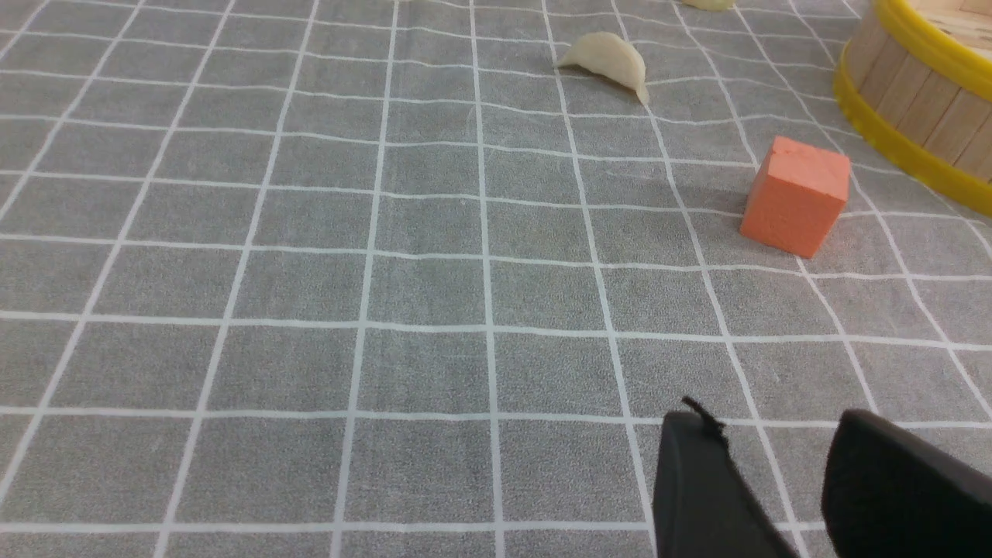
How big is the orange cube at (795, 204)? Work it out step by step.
Real size ≈ 4.8 cm
Opposite edges: (780, 250), (815, 147)
Size in the image = √((815 - 780)² + (250 - 147)²) = 109 px
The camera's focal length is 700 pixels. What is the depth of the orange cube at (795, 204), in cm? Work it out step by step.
Depth = focal length · real size / size in the image = 700 · 4.8 / 109 = 30.8 cm
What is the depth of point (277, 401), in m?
0.238
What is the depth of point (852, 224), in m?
0.352
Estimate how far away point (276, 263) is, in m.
0.283
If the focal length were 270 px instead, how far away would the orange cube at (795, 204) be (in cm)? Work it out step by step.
Depth = focal length · real size / size in the image = 270 · 4.8 / 109 = 11.9 cm
